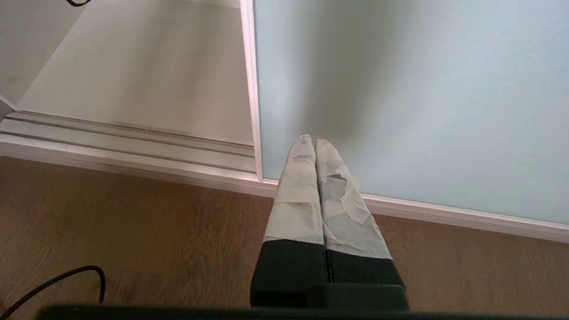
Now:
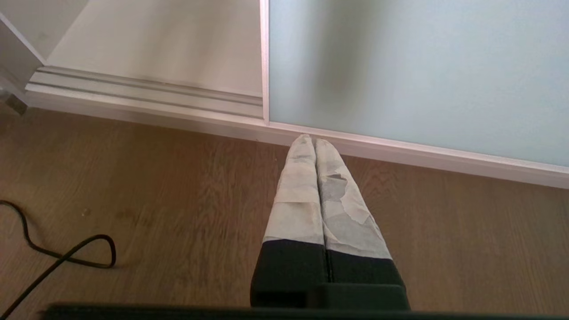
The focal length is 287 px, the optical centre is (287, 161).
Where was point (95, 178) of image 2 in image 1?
[69, 240]
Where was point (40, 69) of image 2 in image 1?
[10, 116]
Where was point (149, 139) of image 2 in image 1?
[130, 193]
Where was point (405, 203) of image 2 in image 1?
[414, 267]
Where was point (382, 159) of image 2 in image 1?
[389, 215]
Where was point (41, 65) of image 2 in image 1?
[11, 110]
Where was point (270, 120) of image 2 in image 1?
[264, 175]
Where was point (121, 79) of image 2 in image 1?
[99, 127]
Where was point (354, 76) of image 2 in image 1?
[360, 147]
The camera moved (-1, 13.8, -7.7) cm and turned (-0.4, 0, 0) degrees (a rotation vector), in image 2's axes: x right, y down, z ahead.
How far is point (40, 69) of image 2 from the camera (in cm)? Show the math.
Same point in image 1: (10, 116)
Lens distortion: small
Without the rotation = (10, 116) rotated by (0.4, 0, 0) degrees = (10, 114)
Parallax in y = 114 - 69 = 45 px
Pixels from centre = 114 - 161 = -47 px
Depth = (focal length * move down - pixels from centre * move ahead) / parallax = (287 * 13.8 - (-47) * (-7.7)) / 45 = (3960.6 - 361.9) / 45 = 3598.7 / 45 = 80.0 cm
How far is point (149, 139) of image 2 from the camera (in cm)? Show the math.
Same point in image 1: (130, 193)
Lens distortion: small
Without the rotation = (130, 193) rotated by (0.4, 0, 0) degrees = (130, 191)
Parallax in y = 191 - 139 = 52 px
Pixels from centre = 191 - 161 = 30 px
Depth = (focal length * move down - pixels from centre * move ahead) / parallax = (287 * 13.8 - 30 * (-7.7)) / 52 = (3960.6 - (-231)) / 52 = 4191.6 / 52 = 80.6 cm
